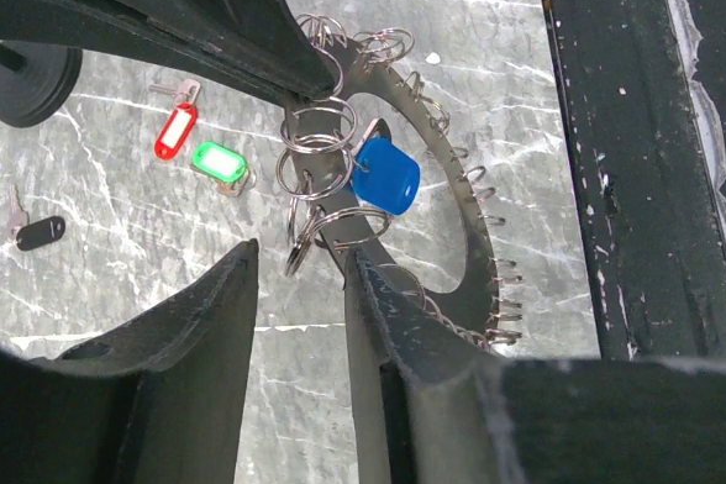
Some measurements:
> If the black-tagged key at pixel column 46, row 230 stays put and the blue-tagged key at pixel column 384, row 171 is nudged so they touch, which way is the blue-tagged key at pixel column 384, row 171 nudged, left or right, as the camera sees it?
left
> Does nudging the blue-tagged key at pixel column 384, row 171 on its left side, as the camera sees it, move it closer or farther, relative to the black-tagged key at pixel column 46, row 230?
farther
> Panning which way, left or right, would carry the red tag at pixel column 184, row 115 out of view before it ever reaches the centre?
right
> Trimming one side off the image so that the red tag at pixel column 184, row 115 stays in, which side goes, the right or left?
right
